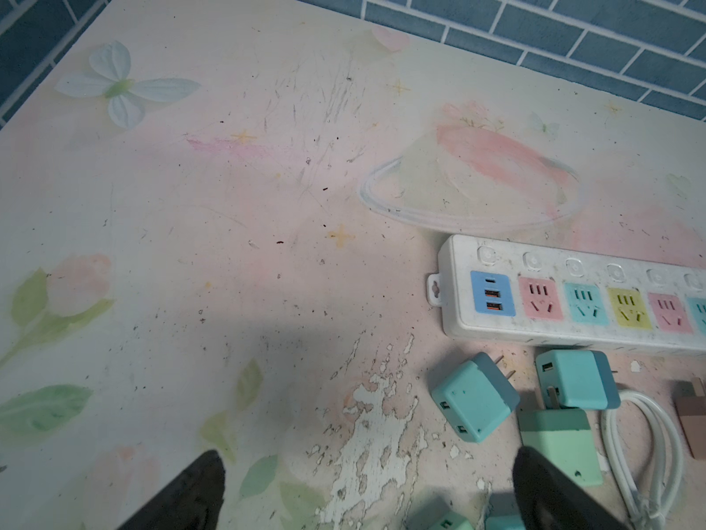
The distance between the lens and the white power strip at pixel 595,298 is 243 mm.
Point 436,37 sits 481 mm from the camera.
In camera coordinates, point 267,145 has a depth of 313 mm.
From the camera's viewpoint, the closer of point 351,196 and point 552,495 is point 552,495.
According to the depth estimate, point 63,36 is 394 mm from the camera.
